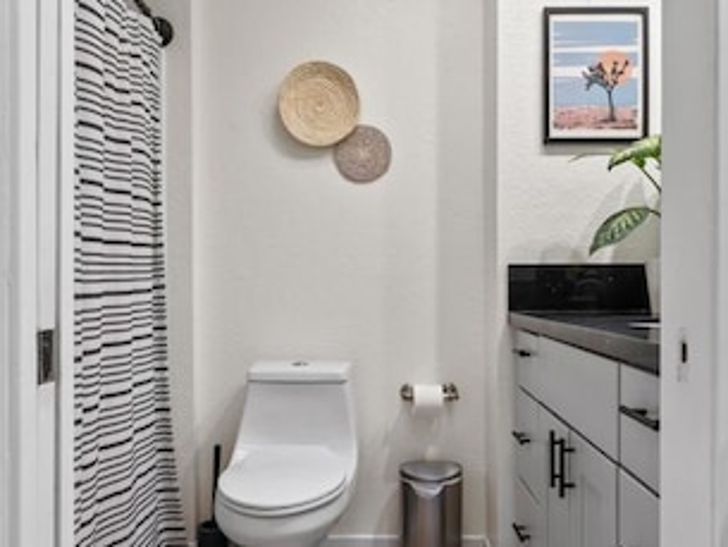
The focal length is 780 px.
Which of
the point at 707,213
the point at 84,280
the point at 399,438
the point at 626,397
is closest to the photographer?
the point at 707,213

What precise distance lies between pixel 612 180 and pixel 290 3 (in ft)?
4.45

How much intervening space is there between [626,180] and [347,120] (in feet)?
3.36

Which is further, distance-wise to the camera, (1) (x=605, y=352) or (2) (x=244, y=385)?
(2) (x=244, y=385)

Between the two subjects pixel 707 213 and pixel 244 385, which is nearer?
pixel 707 213

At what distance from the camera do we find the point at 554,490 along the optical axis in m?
1.89

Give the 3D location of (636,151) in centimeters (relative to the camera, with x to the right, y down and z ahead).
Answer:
(74, -33, 213)

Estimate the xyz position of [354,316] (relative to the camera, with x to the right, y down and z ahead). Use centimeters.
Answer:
(-3, 16, 293)

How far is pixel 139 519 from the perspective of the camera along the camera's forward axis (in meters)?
2.39

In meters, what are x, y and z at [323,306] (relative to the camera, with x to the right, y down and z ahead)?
(-0.15, 0.13, 2.94)

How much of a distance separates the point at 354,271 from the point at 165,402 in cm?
82

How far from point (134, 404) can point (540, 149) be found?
151 cm

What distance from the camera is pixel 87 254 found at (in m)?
1.94

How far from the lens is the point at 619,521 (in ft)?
4.51

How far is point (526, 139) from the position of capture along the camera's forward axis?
2.57 meters

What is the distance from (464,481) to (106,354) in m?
1.42

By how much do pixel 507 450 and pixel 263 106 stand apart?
1.53m

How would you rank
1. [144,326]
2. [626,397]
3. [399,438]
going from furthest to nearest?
[399,438] → [144,326] → [626,397]

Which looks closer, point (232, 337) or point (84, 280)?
point (84, 280)

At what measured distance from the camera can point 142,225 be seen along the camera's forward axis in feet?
8.13

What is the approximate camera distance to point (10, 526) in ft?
2.81

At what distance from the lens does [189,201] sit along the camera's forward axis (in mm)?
2895

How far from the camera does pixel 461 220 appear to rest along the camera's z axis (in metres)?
2.92
